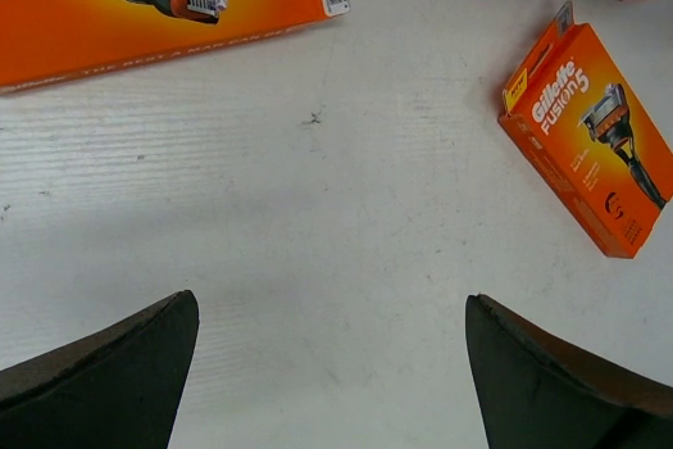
the orange pack at (573, 116) left/right of gripper: right
depth reading for the orange pack at (573, 116): 387 millimeters
